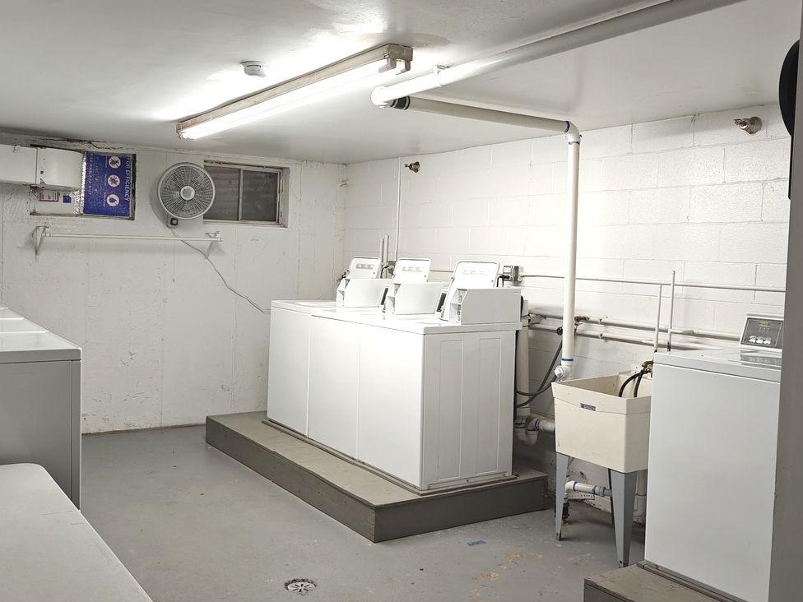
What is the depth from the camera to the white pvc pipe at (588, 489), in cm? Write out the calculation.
Opposite edges: (565, 485), (611, 491)
Physical span parallel to the image plane ≈ 25.5 cm
Span in the image = sqrt((611 - 565)^2 + (491 - 485)^2) = 46 px
Focal length ≈ 790 px
Depth = focal length * physical span / span in the image = 790 * 25.5 / 46 = 437.9 cm
